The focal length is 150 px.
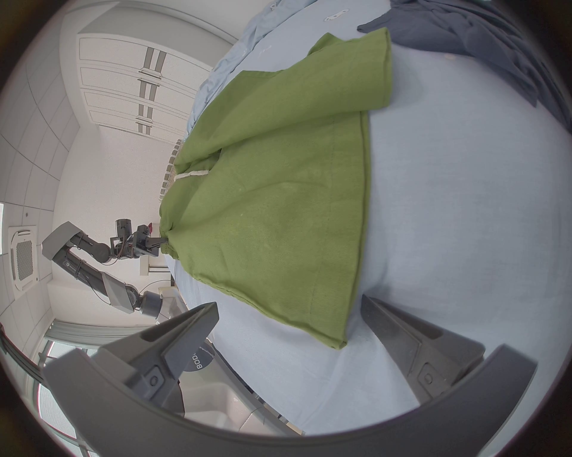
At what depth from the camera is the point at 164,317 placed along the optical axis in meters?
0.361

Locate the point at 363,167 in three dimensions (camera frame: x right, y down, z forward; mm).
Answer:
(47, -37, 83)

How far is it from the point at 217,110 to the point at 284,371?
0.946 ft

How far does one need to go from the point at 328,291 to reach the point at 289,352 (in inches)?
2.61

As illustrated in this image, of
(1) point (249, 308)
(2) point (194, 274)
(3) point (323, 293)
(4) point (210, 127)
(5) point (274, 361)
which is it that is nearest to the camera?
(3) point (323, 293)

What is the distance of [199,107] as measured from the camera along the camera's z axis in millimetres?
716

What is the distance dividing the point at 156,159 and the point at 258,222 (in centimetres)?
301.1

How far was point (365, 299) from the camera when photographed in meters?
0.073

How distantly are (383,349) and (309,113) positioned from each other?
16.0cm

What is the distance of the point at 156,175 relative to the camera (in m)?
2.231

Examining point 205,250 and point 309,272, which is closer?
point 309,272

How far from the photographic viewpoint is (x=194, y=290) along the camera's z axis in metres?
0.270

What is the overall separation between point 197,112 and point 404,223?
3.893 feet

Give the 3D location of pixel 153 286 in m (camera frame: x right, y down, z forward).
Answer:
(-2.660, 1.153, 2.424)

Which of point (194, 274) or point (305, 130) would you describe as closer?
point (305, 130)

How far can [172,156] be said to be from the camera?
0.412 m

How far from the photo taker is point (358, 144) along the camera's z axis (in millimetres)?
86

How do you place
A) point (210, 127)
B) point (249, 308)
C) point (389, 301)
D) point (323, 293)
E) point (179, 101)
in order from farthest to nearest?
point (179, 101), point (210, 127), point (249, 308), point (323, 293), point (389, 301)

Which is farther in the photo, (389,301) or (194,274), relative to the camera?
(194,274)

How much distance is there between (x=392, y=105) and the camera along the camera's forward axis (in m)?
0.071

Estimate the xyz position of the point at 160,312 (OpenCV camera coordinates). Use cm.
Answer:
(-39.1, 26.3, 36.5)

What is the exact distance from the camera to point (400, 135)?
0.069 m

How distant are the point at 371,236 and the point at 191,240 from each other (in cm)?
22.4
